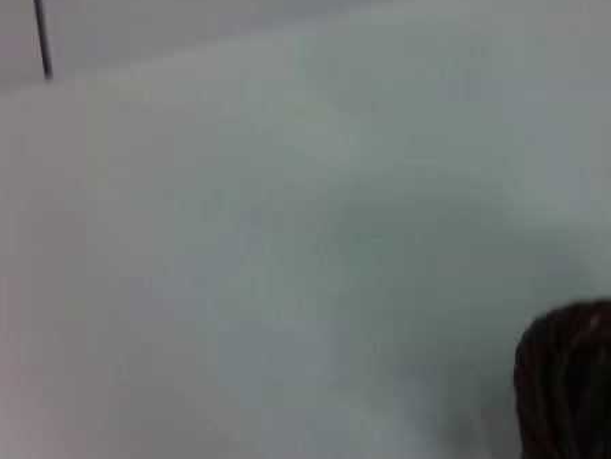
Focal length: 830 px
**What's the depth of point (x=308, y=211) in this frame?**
Roughly 46.3 cm.

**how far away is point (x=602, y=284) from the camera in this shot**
45.0 cm from the camera.

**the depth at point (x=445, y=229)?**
I'd estimate 46.5 cm.

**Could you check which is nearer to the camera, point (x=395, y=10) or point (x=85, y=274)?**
Point (x=85, y=274), it seems.

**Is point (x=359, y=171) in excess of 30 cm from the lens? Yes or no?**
Yes

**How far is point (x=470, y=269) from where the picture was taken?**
It's about 44.8 cm away.

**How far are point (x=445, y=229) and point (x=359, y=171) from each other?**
Approximately 6.2 cm.

